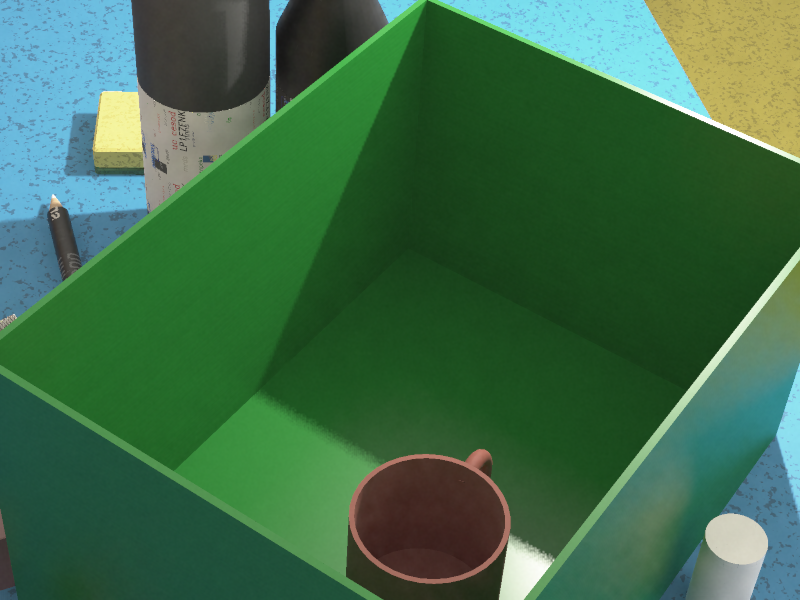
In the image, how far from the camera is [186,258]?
0.931m

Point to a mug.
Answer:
(429, 529)

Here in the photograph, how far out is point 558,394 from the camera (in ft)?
3.608

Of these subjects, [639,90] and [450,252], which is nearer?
[639,90]

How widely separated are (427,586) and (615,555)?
11.2 centimetres

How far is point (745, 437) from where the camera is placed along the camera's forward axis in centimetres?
99.1

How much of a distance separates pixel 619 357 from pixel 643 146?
7.12 inches

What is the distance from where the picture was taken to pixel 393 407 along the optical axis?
3.556 ft

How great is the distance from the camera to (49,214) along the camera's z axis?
3.890ft

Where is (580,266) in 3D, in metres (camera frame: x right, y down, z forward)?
(0.122, -0.023, 1.100)

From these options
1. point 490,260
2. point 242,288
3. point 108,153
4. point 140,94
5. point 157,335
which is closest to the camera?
point 157,335

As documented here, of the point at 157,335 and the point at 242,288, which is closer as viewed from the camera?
the point at 157,335

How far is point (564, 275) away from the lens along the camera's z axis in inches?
43.85

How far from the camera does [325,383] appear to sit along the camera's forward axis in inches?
43.14

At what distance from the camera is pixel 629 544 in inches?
33.03

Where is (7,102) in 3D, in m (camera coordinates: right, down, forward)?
(-0.312, -0.157, 1.296)

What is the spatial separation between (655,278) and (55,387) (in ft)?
1.325

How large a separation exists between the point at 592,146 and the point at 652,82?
349 millimetres
